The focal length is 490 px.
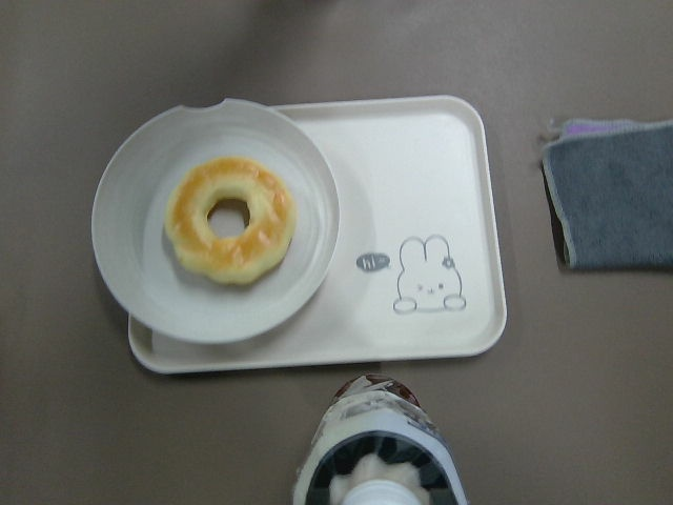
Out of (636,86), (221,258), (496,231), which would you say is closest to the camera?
(221,258)

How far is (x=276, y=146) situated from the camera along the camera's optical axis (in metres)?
0.422

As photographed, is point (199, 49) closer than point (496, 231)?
No

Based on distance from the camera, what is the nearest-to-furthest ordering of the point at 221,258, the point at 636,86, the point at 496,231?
the point at 221,258, the point at 496,231, the point at 636,86

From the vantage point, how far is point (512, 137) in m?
0.431

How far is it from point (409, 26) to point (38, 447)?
487 mm

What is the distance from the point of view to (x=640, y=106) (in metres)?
0.433

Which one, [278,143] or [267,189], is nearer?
[267,189]

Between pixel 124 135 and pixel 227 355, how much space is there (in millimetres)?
223

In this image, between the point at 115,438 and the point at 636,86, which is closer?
the point at 115,438

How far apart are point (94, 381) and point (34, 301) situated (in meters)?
0.089

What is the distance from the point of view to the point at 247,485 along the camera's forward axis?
1.250ft

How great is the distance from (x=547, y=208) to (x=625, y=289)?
0.091m

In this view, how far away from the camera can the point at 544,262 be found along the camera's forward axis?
40.8cm

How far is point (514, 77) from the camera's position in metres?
0.442

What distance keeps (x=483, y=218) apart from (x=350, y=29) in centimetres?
21.6

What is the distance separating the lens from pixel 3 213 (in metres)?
0.434

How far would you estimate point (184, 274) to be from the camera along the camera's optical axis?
15.96 inches

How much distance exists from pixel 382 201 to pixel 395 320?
10.3 cm

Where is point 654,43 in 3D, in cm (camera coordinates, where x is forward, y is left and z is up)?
(44.5, -29.1, 19.1)

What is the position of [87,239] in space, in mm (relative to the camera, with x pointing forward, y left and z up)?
(426, 219, 10)

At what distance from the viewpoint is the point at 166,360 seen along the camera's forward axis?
0.398 metres

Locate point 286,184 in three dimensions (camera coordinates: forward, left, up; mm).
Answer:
(416, 44, 57)
